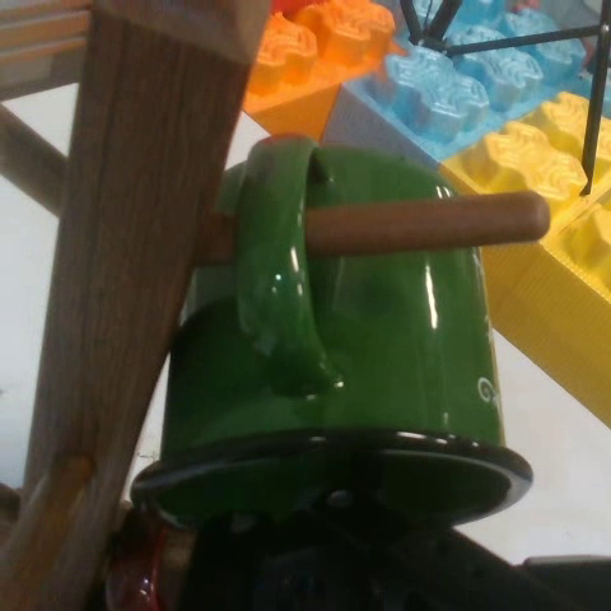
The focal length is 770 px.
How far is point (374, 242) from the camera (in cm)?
14.0
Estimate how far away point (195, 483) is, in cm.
15.8
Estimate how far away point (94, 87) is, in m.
0.113
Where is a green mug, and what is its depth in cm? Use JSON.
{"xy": [332, 374], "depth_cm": 15.0}
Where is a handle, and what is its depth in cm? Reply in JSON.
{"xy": [275, 312], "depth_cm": 13.9}
